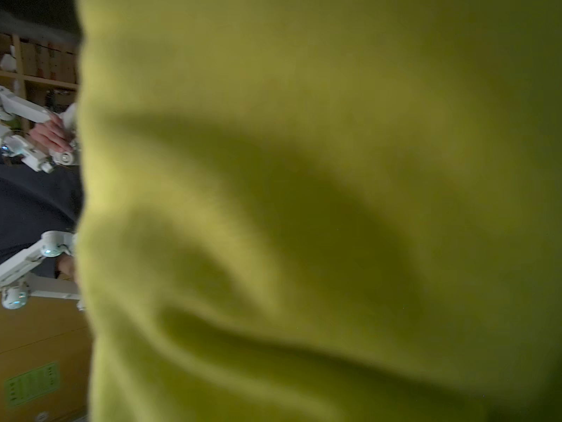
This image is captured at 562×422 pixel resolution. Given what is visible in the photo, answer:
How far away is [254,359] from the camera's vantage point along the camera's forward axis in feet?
0.20

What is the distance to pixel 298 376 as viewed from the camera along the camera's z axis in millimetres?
61

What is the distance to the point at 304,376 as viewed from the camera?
6.1 cm

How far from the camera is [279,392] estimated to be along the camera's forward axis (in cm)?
6.1

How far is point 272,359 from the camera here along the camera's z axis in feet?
0.21
